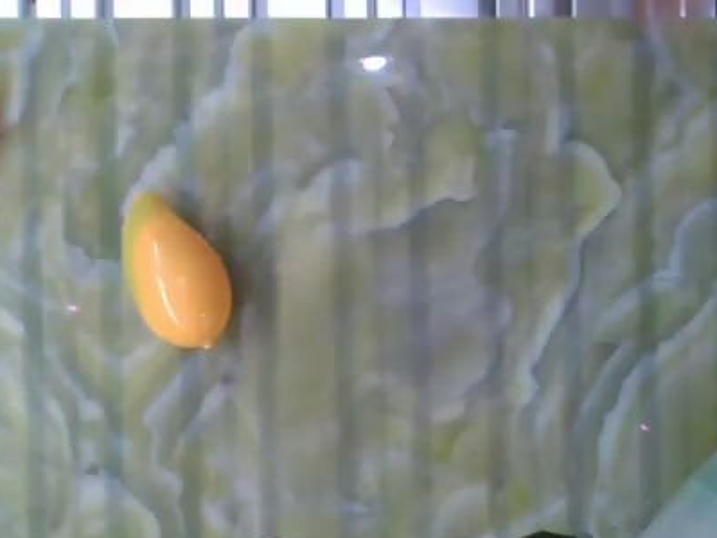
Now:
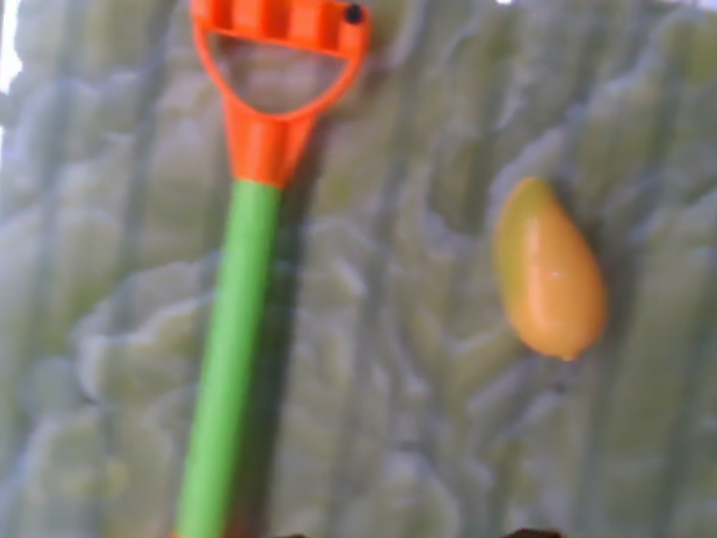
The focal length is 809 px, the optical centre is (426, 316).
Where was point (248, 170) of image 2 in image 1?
out of view
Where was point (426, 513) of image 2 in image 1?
[127, 528]
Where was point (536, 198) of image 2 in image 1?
[145, 210]
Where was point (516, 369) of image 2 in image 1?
[182, 371]
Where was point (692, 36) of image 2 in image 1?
[268, 44]
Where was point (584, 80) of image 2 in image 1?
[181, 101]
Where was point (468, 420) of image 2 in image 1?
[147, 429]
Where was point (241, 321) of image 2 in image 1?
out of view
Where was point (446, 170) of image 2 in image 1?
[76, 204]
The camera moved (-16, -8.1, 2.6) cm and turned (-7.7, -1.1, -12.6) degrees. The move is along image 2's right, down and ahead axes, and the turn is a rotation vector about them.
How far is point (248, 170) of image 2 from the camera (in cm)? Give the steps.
In image 1: out of view, so can't triangulate
Depth by eye ≈ 36.6 cm
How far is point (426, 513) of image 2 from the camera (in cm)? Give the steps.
In image 1: (127, 528)
Lens distortion: small
Without the rotation = (127, 528) rotated by (7.7, 1.1, 12.6) degrees = (124, 349)
Disparity in x = 124 − 426 = -302 px
Pixels from centre = 124 − 426 = -302 px
Depth = (focal length × move right − pixels from centre × move ahead) / disparity = (809 × (-16) − (-302) × 2.6) / (-302) = (-12944 − (-785.2)) / (-302) = -12158.8 / (-302) = 40.3 cm
